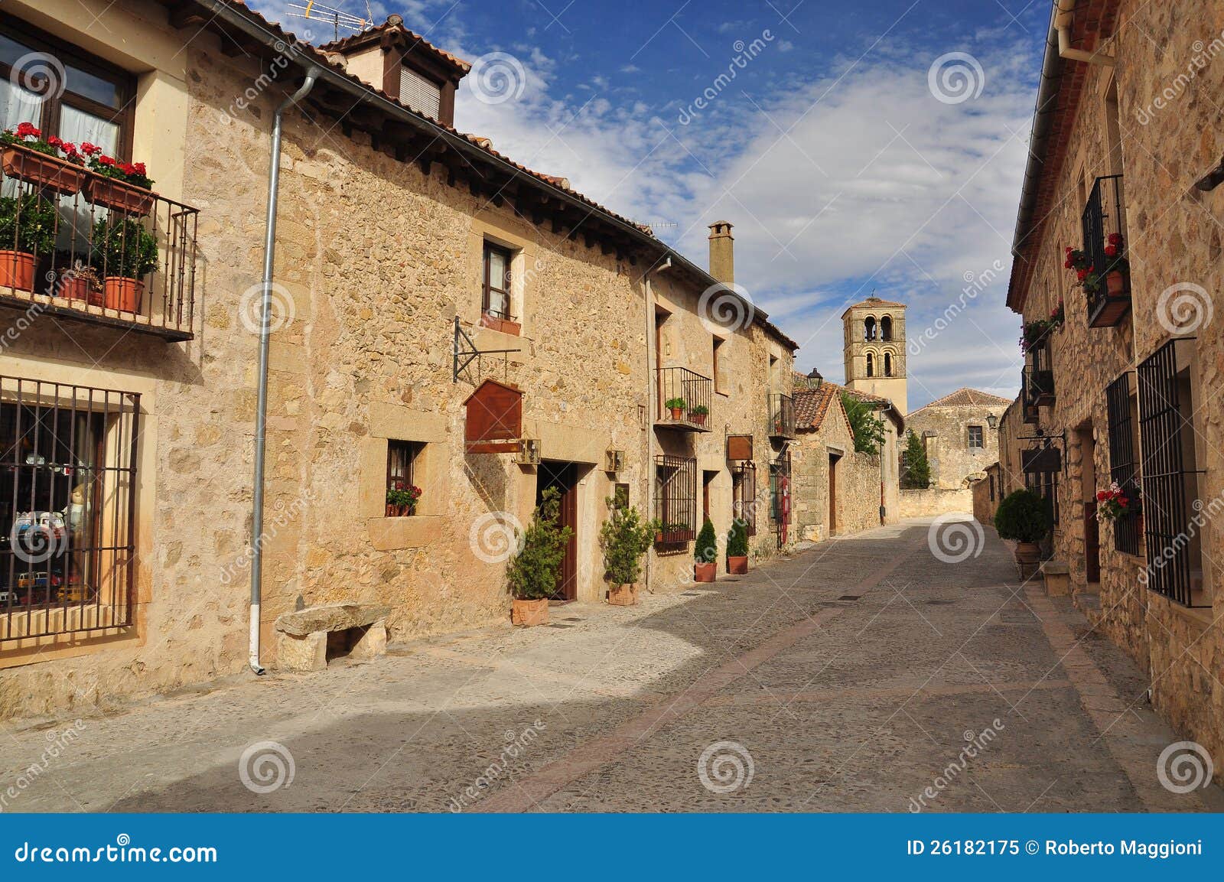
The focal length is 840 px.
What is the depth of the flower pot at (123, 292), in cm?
583.6
